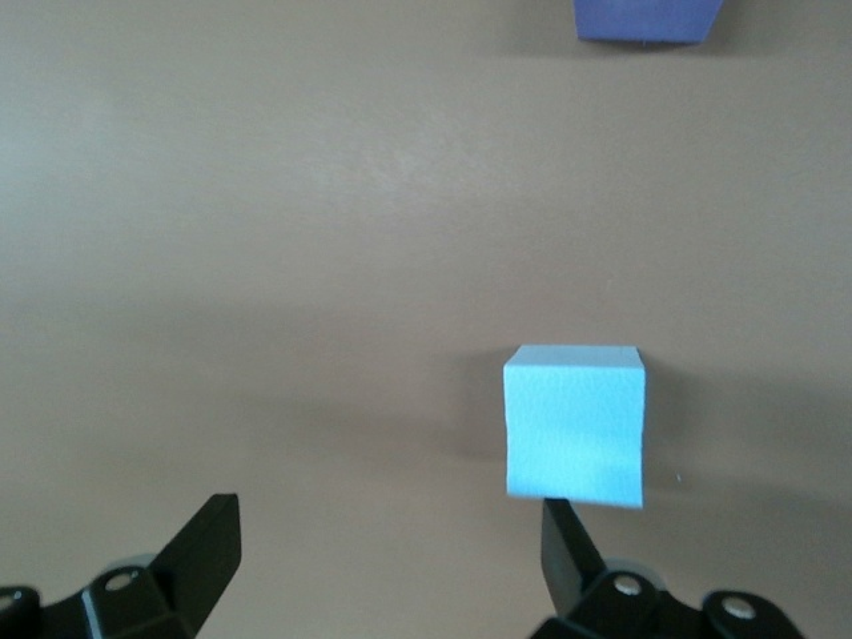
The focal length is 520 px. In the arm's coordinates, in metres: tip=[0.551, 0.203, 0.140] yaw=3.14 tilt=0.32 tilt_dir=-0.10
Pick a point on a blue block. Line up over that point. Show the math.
Blue block: pixel (575, 424)
Spot straight below the gripper: (484, 404)
Gap right in the image ≈ 0.053 m
Gap up in the image ≈ 0.010 m (measured in the arm's xy plane; from this camera angle, the point appears below the landing spot)
Image right, in the arm's axes = (cos(yaw), sin(yaw)) = (cos(3.14), sin(3.14)) = (-1.000, 0.002)
Image up, in the arm's axes = (-sin(yaw), cos(yaw)) = (-0.002, -1.000)
Move = gap right × image right + gap up × image up = 0.053 × (-1.000, 0.002) + 0.010 × (-0.002, -1.000) = (-0.053, -0.010) m
Goal = tip + move = (0.551, 0.203) + (-0.053, -0.010) = (0.498, 0.193) m
Distance to move = √((-0.053)² + (-0.010)²) = 0.054 m
Lined up to begin with (within 0.02 m)? 0.054 ≥ 0.02, so no
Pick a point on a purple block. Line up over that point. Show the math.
Purple block: pixel (648, 20)
Spot straight below the gripper: (484, 404)
Gap right in the image ≈ 0.082 m
Gap up in the image ≈ 0.186 m
Image right, in the arm's axes = (cos(yaw), sin(yaw)) = (cos(3.14), sin(3.14)) = (-1.000, 0.002)
Image up, in the arm's axes = (-sin(yaw), cos(yaw)) = (-0.002, -1.000)
Move = gap right × image right + gap up × image up = 0.082 × (-1.000, 0.002) + 0.186 × (-0.002, -1.000) = (-0.082, -0.186) m
Goal = tip + move = (0.551, 0.203) + (-0.082, -0.186) = (0.469, 0.017) m
Distance to move = √((-0.082)² + (-0.186)²) = 0.203 m
Lined up to begin with (within 0.02 m)? 0.203 ≥ 0.02, so no
